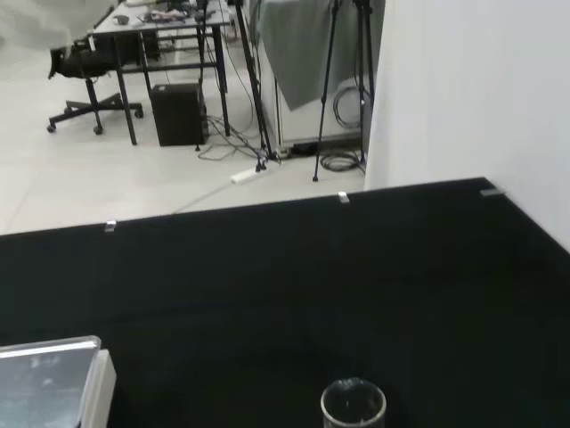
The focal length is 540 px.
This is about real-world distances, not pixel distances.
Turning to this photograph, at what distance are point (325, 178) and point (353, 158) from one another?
0.284 meters

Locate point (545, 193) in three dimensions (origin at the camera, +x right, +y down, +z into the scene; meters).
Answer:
(0.485, -0.041, 1.032)

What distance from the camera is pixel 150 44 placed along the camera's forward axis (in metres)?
3.594

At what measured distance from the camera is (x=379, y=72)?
5.966ft

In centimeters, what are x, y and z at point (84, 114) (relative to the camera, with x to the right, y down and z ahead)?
(-147.8, -73.0, 398.7)

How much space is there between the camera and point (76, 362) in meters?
0.698

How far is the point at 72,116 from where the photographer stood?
379.3 centimetres

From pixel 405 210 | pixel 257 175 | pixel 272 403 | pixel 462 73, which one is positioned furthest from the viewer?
pixel 257 175

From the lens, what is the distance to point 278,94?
2880 mm

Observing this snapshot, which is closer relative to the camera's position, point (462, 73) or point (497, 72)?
point (497, 72)

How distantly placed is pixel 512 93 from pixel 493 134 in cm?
11.2

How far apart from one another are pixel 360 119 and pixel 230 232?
1983mm

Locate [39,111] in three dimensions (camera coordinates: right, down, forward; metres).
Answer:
(-1.864, -0.775, 4.131)

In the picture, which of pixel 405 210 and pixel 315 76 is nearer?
pixel 405 210

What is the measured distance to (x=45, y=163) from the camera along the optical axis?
3.296 m

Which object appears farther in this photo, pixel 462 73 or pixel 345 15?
pixel 345 15

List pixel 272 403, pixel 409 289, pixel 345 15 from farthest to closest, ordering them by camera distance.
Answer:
1. pixel 345 15
2. pixel 409 289
3. pixel 272 403

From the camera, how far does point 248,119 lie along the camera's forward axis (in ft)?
12.409

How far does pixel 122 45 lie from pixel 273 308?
275.2 cm

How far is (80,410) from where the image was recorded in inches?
24.78

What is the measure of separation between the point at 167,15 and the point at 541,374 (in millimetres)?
2699

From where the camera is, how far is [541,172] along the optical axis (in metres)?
1.034

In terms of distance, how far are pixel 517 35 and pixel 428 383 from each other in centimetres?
71.2
